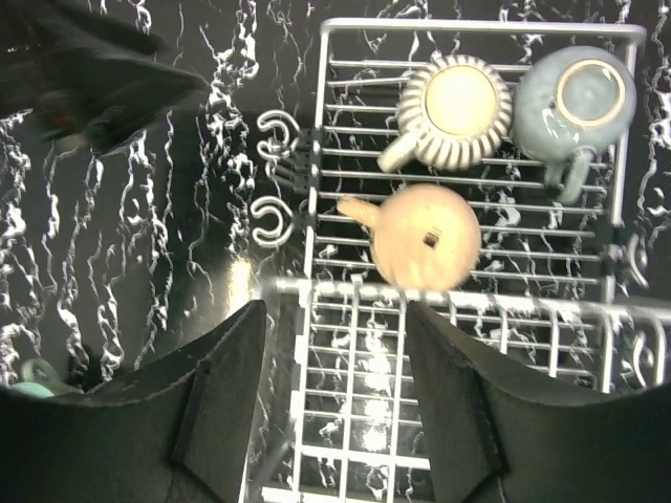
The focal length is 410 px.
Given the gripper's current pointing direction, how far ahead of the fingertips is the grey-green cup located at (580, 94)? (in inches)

about 9.1in

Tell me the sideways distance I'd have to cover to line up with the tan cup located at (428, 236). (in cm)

right 7.6cm

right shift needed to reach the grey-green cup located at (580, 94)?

yes

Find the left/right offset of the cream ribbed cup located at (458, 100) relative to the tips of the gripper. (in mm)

right 104mm

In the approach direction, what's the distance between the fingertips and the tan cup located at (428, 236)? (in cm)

about 15.1cm

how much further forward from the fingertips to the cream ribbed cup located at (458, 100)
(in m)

about 0.244m

